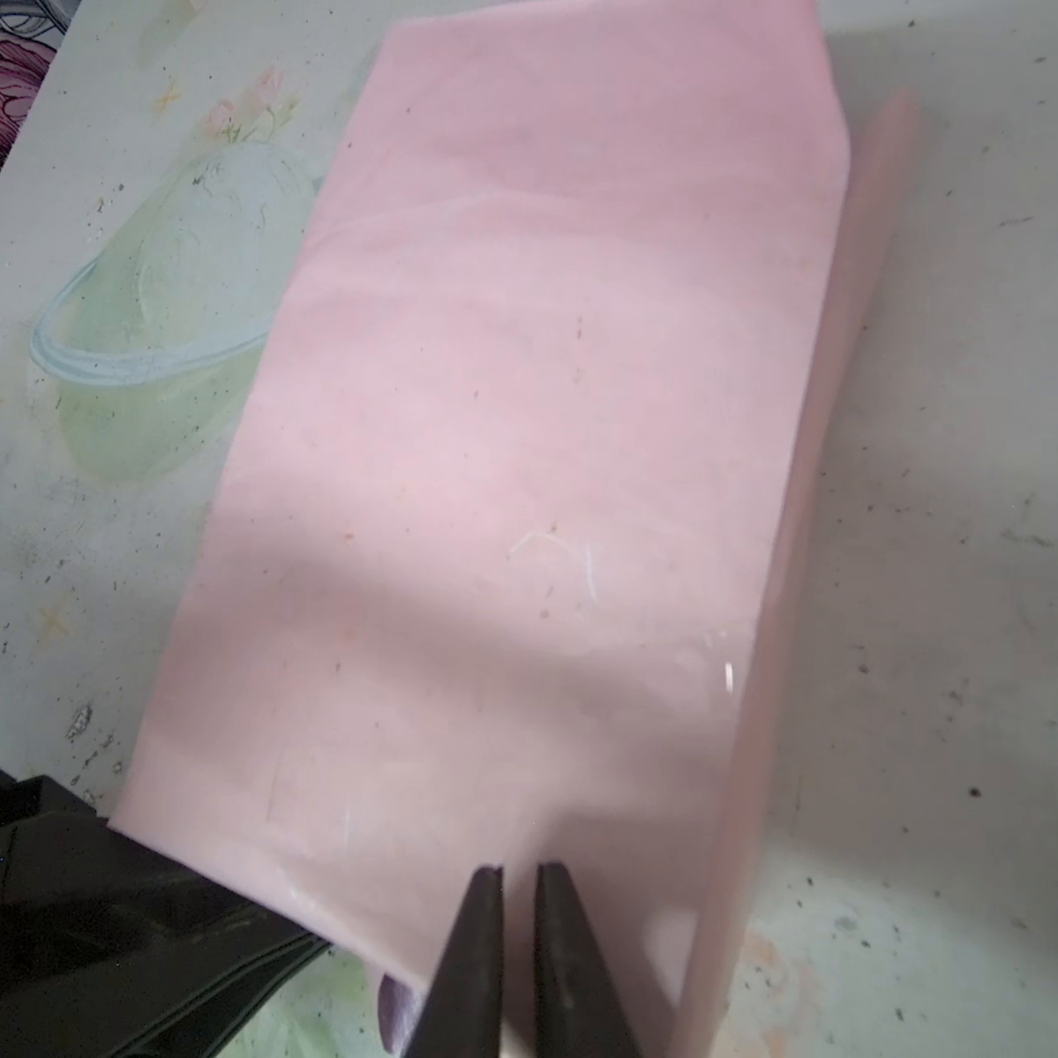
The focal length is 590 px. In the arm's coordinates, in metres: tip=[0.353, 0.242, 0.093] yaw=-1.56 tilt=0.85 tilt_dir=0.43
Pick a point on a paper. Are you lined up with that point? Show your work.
Paper: pixel (510, 413)
Spot straight below the gripper: (638, 833)
Gap right in the image ≈ -0.001 m
Gap up in the image ≈ 0.084 m
Image right, in the arm's axes = (cos(yaw), sin(yaw)) = (cos(-1.56), sin(-1.56)) = (0.011, -1.000)
Image up, in the arm's axes = (-sin(yaw), cos(yaw)) = (1.000, 0.011)
Move = gap right · image right + gap up · image up = -0.001 · (0.011, -1.000) + 0.084 · (1.000, 0.011) = (0.084, 0.002) m
Target = tip + move = (0.353, 0.242) + (0.084, 0.002) = (0.437, 0.244) m
Length of the move = √(0.084² + 0.002²) = 0.084 m
Lined up (within 0.02 m)? 0.084 ≥ 0.02, so no
